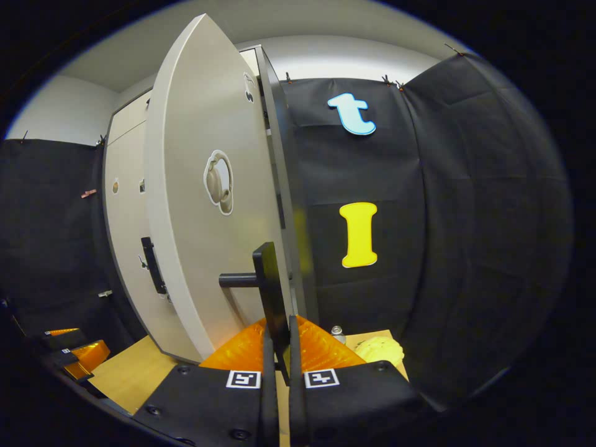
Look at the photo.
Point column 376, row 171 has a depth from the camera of 68 centimetres.
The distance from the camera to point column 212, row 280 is 10 centimetres.
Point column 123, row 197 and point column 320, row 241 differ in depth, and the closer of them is point column 123, row 197.
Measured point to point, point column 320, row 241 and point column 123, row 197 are 57 centimetres apart.
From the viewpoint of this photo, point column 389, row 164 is 69 centimetres away.
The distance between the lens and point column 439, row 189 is 66 centimetres.
